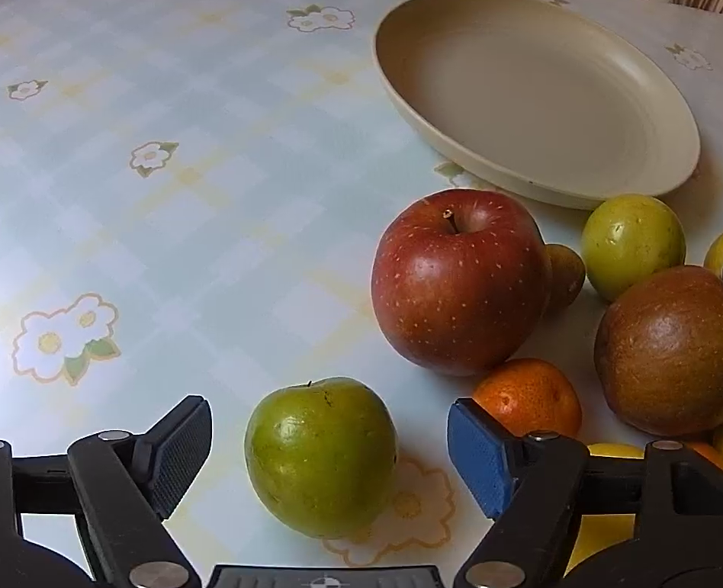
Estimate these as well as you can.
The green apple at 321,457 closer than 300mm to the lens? Yes.
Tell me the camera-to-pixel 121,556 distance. 62mm.
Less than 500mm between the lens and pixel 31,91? Yes.
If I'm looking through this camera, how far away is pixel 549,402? 172mm.
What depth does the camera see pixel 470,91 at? 295mm.
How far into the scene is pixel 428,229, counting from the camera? 173mm.
